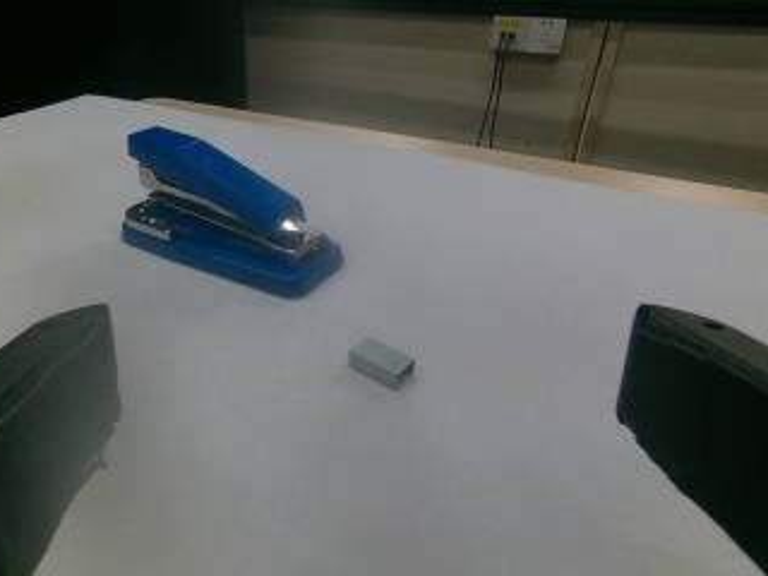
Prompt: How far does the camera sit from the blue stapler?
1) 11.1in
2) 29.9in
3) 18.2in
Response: 1) 11.1in

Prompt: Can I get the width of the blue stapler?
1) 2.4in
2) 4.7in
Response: 1) 2.4in

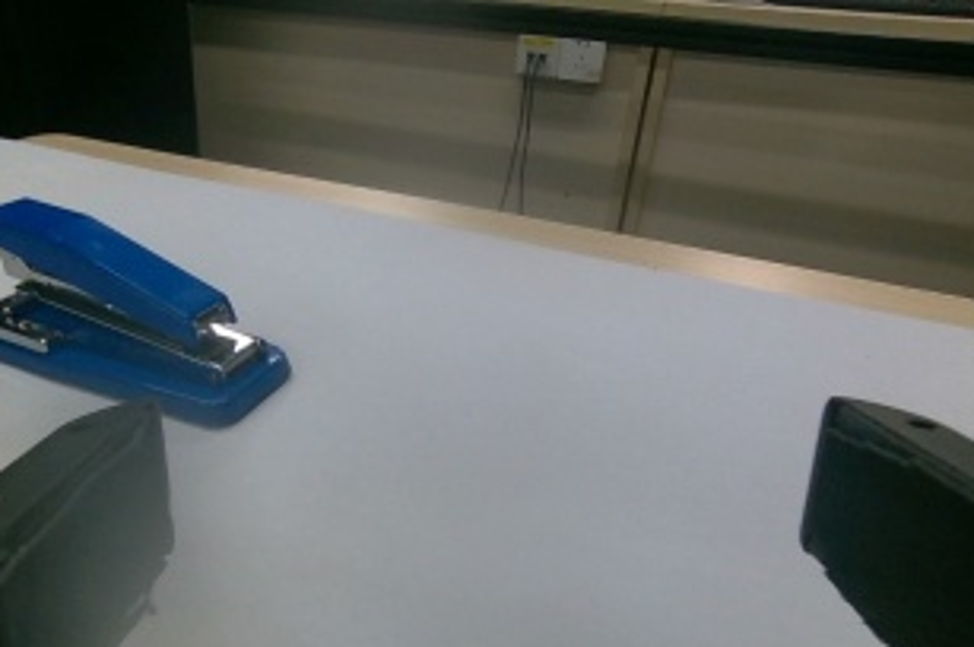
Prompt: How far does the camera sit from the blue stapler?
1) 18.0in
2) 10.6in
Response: 2) 10.6in

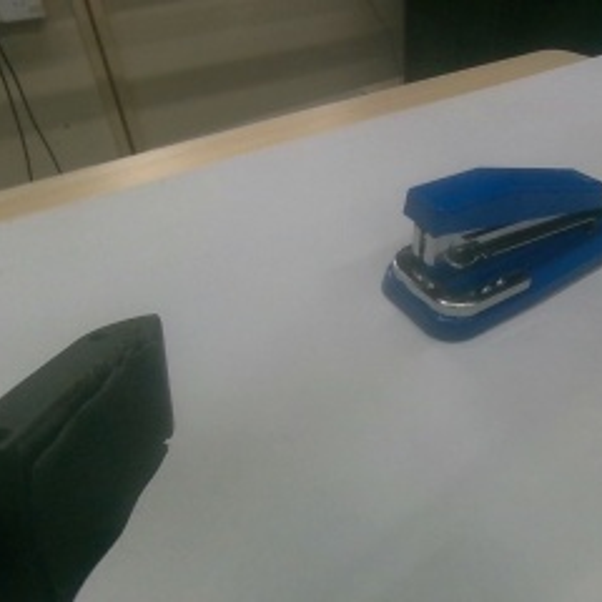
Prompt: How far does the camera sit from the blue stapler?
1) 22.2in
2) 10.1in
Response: 2) 10.1in

